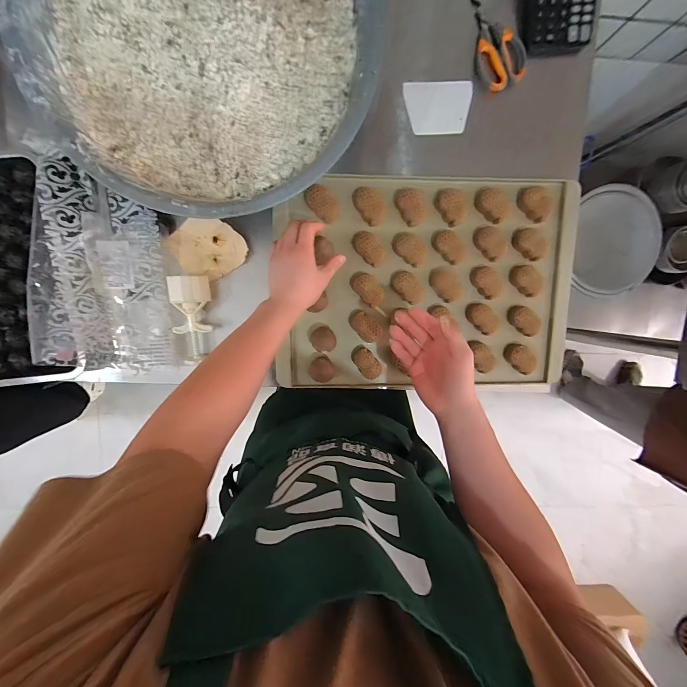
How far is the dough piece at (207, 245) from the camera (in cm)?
58.4
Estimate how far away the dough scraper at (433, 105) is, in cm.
57.7
